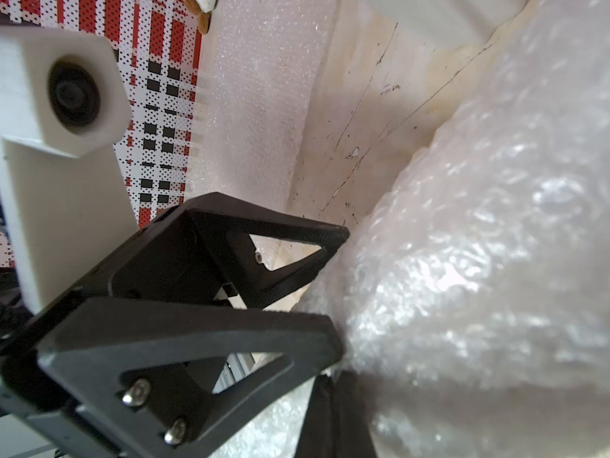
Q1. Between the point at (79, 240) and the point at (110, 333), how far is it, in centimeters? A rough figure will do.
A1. Just about 5 cm.

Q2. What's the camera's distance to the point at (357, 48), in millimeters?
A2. About 212 mm from the camera.

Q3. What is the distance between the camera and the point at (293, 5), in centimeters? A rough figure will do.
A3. The depth is 29 cm.

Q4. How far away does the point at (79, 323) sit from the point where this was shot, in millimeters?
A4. I'd estimate 91 mm.

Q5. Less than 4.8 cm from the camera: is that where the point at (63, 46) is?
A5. No.

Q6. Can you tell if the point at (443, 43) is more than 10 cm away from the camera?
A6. Yes.

